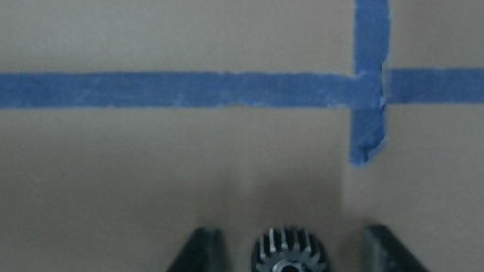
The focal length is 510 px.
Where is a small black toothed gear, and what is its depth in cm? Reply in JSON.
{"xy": [288, 258], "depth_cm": 14.2}
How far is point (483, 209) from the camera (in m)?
0.15
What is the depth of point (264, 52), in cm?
14.0
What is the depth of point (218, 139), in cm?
14.4
